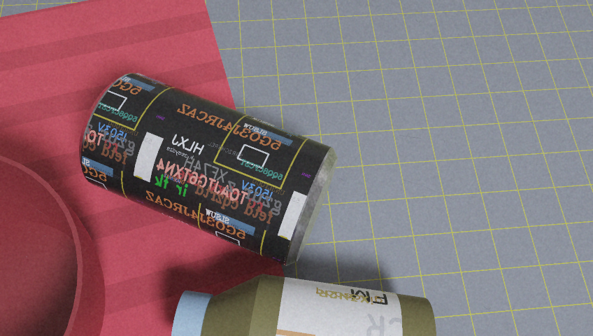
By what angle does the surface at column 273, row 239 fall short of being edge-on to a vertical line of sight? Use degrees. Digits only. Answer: 31
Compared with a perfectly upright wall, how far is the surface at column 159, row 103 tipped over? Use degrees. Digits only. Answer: 74
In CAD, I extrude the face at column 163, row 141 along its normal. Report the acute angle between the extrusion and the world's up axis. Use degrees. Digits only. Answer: 17
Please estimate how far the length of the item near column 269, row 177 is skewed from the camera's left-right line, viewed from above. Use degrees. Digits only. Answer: 22
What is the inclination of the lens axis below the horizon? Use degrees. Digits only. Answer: 66
